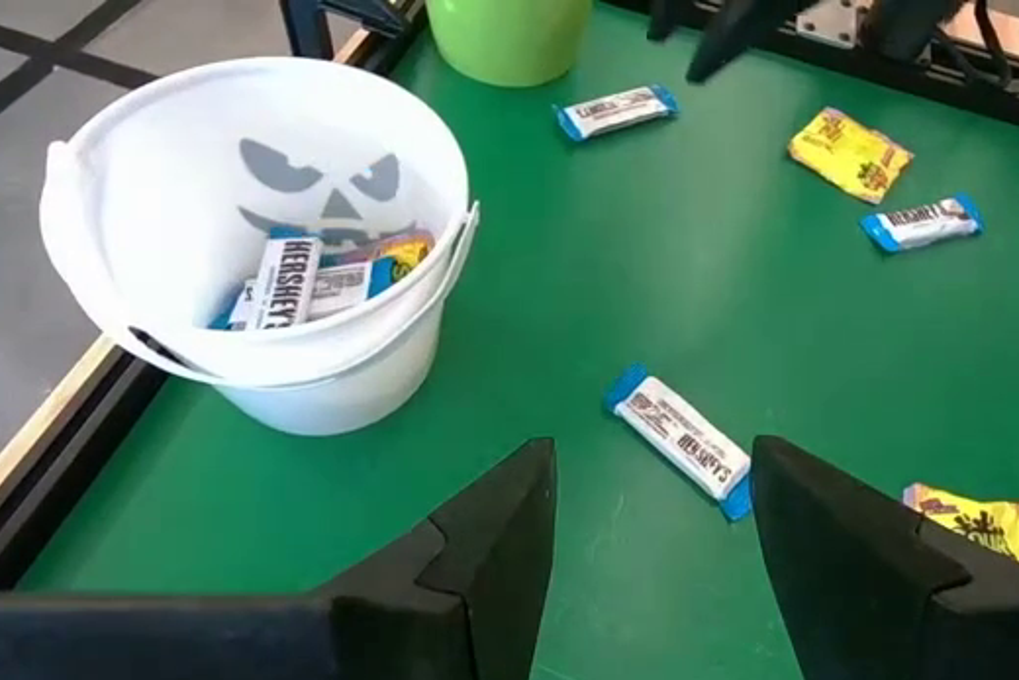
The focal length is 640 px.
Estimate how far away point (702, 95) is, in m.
0.487
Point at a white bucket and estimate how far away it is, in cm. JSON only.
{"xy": [257, 144], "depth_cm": 29.4}
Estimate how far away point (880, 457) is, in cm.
34.9
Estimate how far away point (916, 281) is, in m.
0.419
